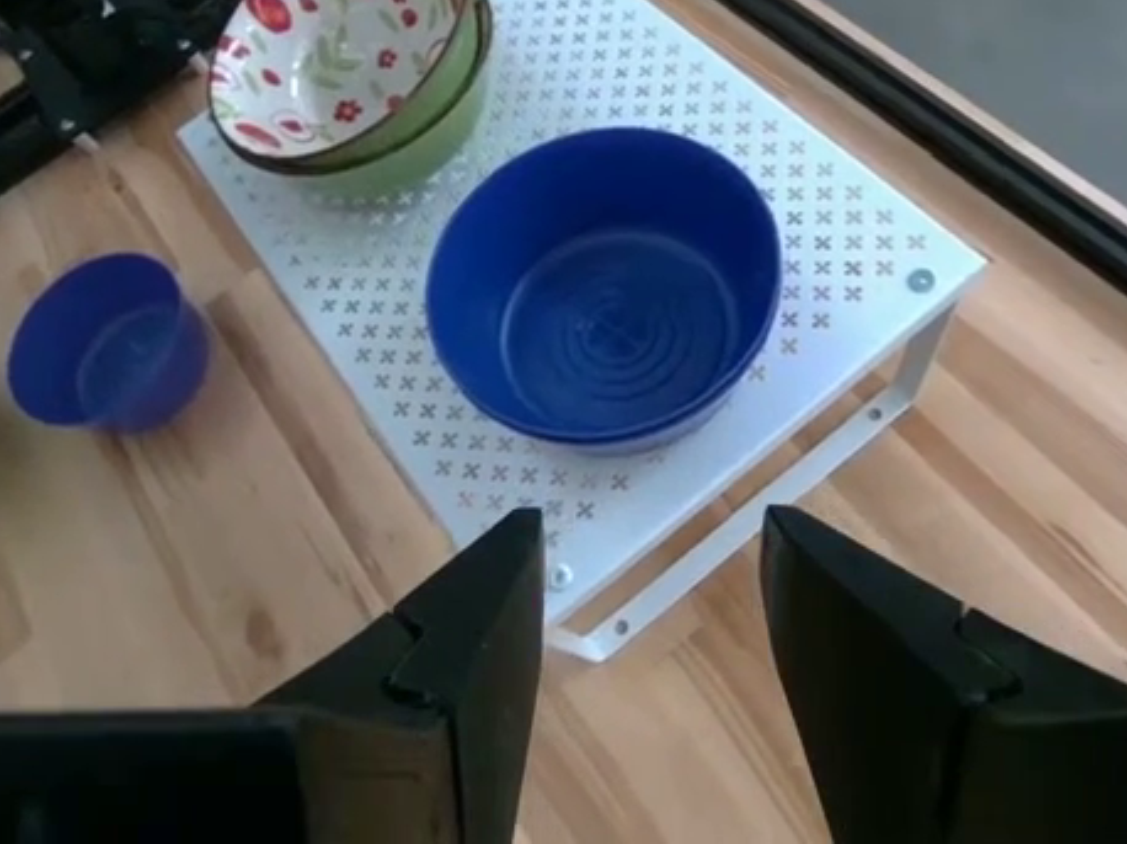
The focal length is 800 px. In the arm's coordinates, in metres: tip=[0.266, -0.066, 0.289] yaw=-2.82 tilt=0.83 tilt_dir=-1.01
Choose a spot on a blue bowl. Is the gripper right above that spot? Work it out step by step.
Blue bowl: at (601, 281)
Going straight down, the gripper lands at: (770, 705)
Gap right in the picture ≈ -0.043 m
Gap up in the picture ≈ 0.143 m
Picture right, in the arm's axes = (cos(yaw), sin(yaw)) = (cos(-2.82), sin(-2.82)) = (-0.949, -0.316)
Picture up, in the arm's axes = (-sin(yaw), cos(yaw)) = (0.316, -0.949)
Move = gap right × picture right + gap up × picture up = -0.043 × (-0.949, -0.316) + 0.143 × (0.316, -0.949) = (0.086, -0.122) m
Target = tip + move = (0.266, -0.066) + (0.086, -0.122) = (0.352, -0.188) m
Distance to move = √(0.086² + (-0.122)²) = 0.149 m
Lined up (within 0.02 m)? 0.149 ≥ 0.02, so no
